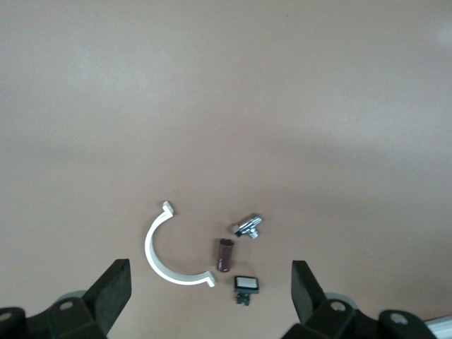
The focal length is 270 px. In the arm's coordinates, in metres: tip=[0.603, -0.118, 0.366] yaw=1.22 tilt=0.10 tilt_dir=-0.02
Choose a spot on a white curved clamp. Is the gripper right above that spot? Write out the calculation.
White curved clamp: pixel (182, 279)
Spot straight below the gripper: (216, 169)
Offset right in the image ≈ -0.078 m
Offset up in the image ≈ -0.228 m
Image right, in the arm's axes = (cos(yaw), sin(yaw)) = (cos(1.22), sin(1.22)) = (0.344, 0.939)
Image up, in the arm's axes = (-sin(yaw), cos(yaw)) = (-0.939, 0.344)
Move = offset right * image right + offset up * image up = -0.078 * (0.344, 0.939) + (-0.228) * (-0.939, 0.344) = (0.187, -0.152) m
New position = tip + move = (0.603, -0.118) + (0.187, -0.152) = (0.790, -0.270) m
Distance to move = sqrt(0.187^2 + (-0.152)^2) = 0.241 m
Lined up (within 0.02 m)? 0.241 >= 0.02, so no
